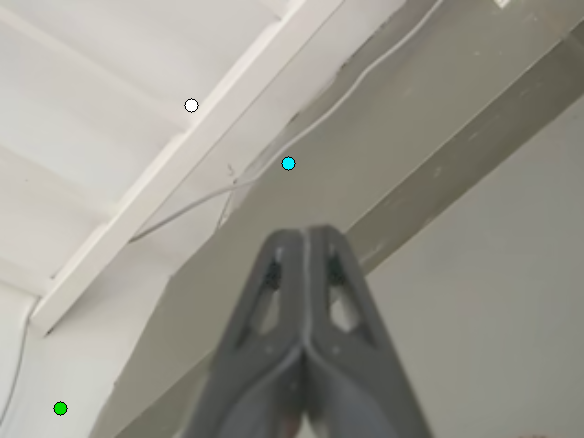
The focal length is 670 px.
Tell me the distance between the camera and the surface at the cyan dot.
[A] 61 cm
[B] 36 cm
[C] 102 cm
C
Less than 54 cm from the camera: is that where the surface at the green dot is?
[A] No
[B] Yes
A
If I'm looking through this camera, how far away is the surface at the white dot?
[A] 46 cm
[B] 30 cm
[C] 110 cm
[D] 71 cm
C
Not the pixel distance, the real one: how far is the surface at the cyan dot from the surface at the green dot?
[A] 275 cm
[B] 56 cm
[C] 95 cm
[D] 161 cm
B
